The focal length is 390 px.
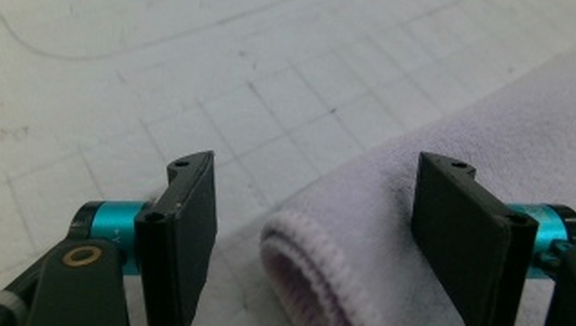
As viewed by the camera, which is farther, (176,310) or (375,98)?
(375,98)

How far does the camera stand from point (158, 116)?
12.3 centimetres

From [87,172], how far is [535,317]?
0.121 metres

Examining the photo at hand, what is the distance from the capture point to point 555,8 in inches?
8.00

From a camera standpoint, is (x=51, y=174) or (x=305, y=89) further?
(x=305, y=89)

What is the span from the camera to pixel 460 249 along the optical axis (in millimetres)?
80

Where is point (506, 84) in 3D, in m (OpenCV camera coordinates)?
(0.090, -0.032, 0.163)

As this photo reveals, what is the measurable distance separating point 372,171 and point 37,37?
12.1cm

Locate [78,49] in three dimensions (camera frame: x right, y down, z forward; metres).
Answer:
(-0.072, -0.039, 0.131)

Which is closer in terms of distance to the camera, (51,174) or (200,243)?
(200,243)

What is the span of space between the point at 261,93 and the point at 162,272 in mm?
82

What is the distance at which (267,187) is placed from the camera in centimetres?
11.7

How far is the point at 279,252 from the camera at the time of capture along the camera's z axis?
0.085m

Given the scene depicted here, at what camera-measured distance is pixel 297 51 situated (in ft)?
0.492

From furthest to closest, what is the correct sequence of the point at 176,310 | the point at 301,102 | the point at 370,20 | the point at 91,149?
the point at 370,20, the point at 301,102, the point at 91,149, the point at 176,310

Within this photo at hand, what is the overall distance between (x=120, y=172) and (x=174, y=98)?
0.031 meters

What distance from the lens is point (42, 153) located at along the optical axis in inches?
4.32

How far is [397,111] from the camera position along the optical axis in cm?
14.3

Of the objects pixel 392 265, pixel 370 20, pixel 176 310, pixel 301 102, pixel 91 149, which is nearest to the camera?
pixel 176 310

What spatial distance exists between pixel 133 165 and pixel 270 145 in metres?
0.042

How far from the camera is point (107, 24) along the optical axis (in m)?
0.140

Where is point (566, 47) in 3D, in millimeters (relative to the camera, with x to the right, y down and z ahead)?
(130, -54, 185)

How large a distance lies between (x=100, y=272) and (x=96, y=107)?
0.250ft
